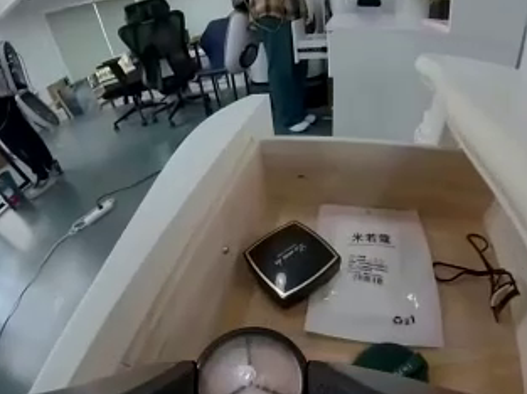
What's the minimum gripper opening that fits around the black square compact? [centimetres]
Answer: 7.3
How far is the black square compact at (293, 260) from the white sachet at (379, 276)? [centimetres]
Answer: 7.9
i need the depth for the black square compact
[centimetres]
Answer: 22.0
